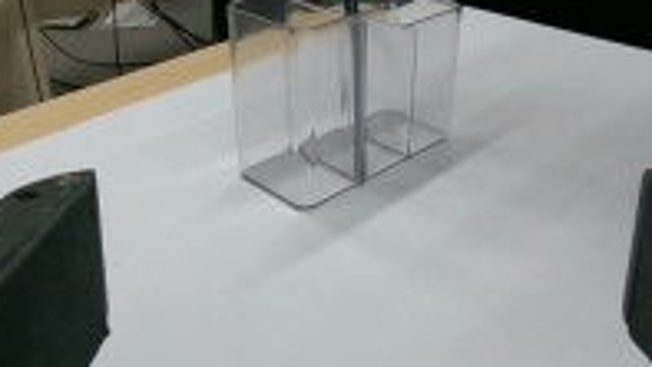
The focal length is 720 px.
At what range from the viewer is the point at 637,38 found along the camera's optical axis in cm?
98.8

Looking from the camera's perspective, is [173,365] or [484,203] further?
[484,203]

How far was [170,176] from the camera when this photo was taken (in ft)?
1.36

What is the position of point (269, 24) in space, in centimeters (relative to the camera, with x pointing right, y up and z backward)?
(-2.7, 7.7, -34.2)

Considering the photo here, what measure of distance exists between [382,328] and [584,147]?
0.21 metres

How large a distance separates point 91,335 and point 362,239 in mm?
276

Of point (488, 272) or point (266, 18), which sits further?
point (266, 18)

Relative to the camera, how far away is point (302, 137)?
36.5 centimetres

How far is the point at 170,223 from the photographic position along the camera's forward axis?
0.37 metres

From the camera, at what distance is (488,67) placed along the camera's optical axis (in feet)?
1.83

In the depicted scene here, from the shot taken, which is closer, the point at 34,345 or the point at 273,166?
the point at 34,345

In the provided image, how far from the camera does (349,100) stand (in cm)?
37.0

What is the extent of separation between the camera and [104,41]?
5.963 feet

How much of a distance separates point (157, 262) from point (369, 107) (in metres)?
0.14

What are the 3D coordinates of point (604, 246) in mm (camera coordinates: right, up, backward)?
(137, -31, -357)

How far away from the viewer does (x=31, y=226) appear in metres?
0.08

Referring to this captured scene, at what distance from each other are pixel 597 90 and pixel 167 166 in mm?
313

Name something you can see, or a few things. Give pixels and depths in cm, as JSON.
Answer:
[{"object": "holder", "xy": [349, 90], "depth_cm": 36.6}]
